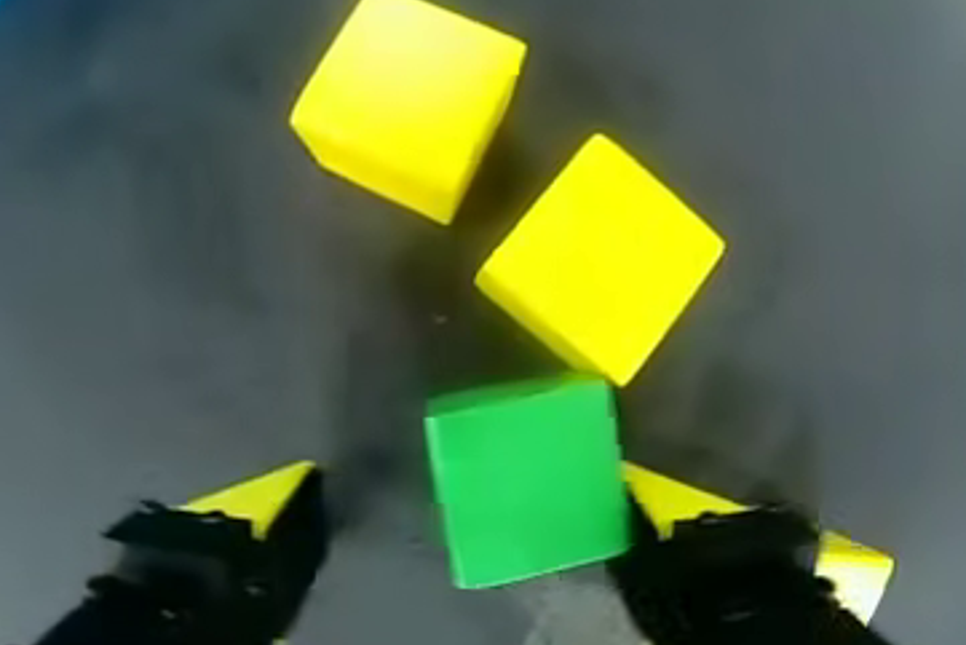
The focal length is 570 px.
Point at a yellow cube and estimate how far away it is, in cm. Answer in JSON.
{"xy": [600, 268], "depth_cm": 8.5}
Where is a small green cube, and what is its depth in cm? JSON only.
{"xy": [523, 450], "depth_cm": 8.1}
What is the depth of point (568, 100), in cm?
11.4
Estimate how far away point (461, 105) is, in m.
0.09
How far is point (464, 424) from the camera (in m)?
0.08
